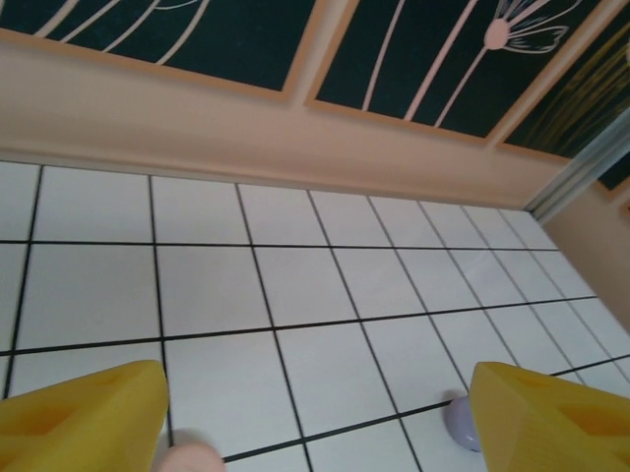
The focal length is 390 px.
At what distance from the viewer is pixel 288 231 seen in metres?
0.462

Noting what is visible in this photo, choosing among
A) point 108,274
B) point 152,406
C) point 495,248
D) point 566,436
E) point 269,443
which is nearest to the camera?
point 566,436

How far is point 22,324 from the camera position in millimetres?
286

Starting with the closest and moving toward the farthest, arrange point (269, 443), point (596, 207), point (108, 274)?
point (269, 443) < point (108, 274) < point (596, 207)

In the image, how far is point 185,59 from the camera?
384 mm

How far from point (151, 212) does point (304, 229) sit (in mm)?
175

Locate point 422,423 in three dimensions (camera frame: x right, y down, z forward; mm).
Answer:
(103, 175, 364)

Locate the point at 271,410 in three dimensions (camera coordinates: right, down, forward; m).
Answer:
(-0.034, 0.141, 0.318)

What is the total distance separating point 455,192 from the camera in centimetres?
69.6

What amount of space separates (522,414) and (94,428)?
76mm

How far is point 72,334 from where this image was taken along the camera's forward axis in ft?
0.968

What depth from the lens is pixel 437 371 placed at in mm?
412

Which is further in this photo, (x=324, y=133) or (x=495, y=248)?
(x=495, y=248)

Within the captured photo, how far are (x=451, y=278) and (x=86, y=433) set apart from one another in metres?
0.517

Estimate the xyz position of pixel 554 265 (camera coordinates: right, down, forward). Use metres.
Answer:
(0.417, 0.048, 0.666)

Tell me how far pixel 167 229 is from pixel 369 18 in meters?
0.303

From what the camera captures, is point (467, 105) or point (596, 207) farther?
point (596, 207)

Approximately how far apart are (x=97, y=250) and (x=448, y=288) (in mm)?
409

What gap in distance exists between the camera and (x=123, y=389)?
7.5 centimetres

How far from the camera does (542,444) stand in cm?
6.6

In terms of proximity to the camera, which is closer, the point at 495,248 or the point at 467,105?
the point at 467,105

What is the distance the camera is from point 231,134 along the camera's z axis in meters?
0.467

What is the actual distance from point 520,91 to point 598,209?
1.097 feet
